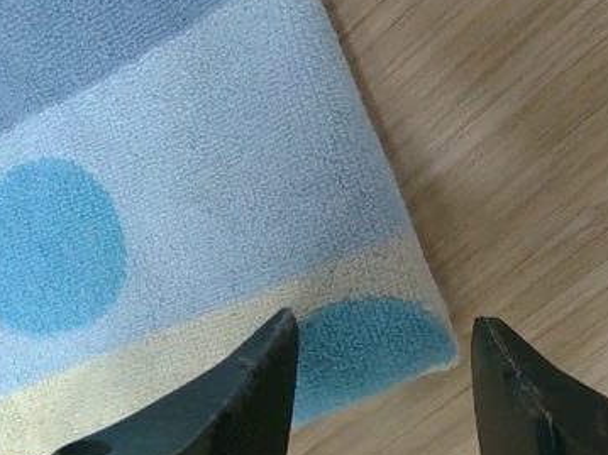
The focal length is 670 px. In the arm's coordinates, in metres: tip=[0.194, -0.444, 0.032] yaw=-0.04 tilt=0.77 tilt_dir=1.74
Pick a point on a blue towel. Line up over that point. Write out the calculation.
Blue towel: pixel (126, 161)
Spot straight below the gripper: (392, 328)
Error right in the picture ~ -0.064 m
Error up in the picture ~ 0.038 m
Picture right, in the arm's axes = (cos(yaw), sin(yaw)) = (cos(-0.04), sin(-0.04)) = (0.999, -0.040)
Picture up, in the arm's axes = (-sin(yaw), cos(yaw)) = (0.040, 0.999)
Move = error right * picture right + error up * picture up = -0.064 * (0.999, -0.040) + 0.038 * (0.040, 0.999) = (-0.062, 0.041) m
New position = tip + move = (0.194, -0.444) + (-0.062, 0.041) = (0.132, -0.403) m
Length of the move = sqrt((-0.062)**2 + 0.041**2) = 0.074 m
Lined up already (within 0.02 m)? 0.074 >= 0.02, so no
